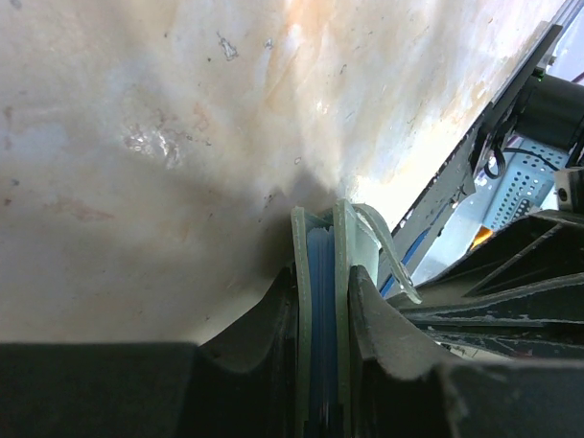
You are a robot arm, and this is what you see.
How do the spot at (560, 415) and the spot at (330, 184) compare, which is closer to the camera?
The spot at (560, 415).
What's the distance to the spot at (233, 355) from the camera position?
Around 2.9 inches.
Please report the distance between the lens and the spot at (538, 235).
Around 6.6 inches.
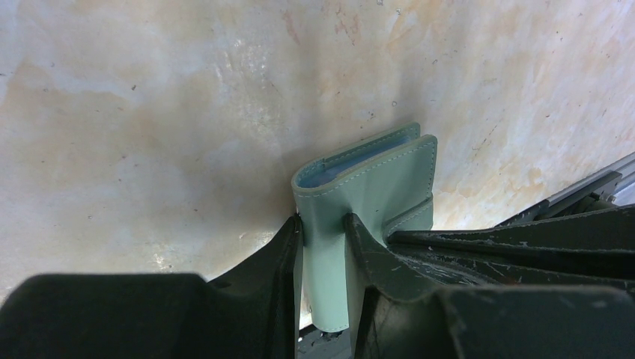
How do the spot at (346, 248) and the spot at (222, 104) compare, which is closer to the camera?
The spot at (222, 104).
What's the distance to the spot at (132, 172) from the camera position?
Around 4.0 inches.
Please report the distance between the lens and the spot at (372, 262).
Around 3.5 inches.
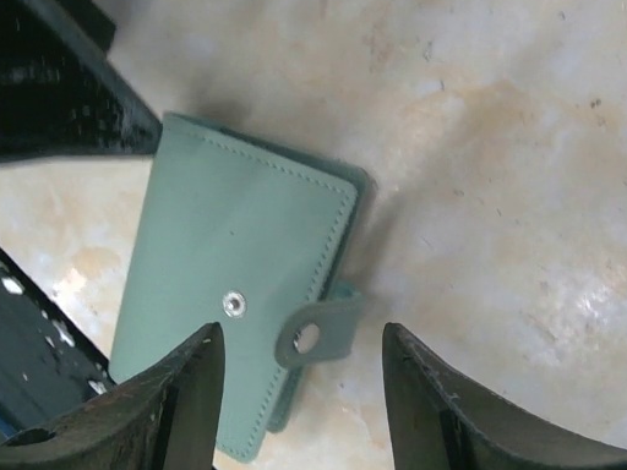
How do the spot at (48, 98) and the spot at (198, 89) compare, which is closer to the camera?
The spot at (48, 98).
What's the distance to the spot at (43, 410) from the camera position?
Around 9.5 inches.
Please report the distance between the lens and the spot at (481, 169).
Around 6.8 inches.
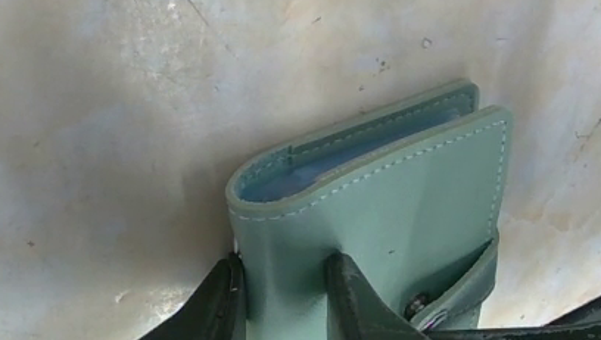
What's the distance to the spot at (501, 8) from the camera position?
Around 6.4 inches.
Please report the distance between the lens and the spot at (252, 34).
Around 5.0 inches.
